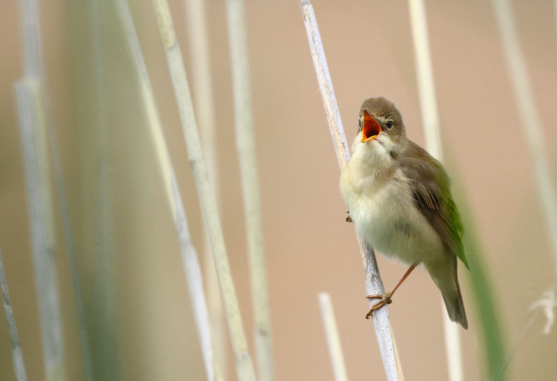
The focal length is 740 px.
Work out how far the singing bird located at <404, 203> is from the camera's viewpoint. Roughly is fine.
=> That's 306 mm.
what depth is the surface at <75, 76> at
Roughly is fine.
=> That's 242 mm.
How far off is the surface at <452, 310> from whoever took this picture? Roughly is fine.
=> About 317 mm from the camera.
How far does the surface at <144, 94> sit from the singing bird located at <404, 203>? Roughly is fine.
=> About 114 mm apart.
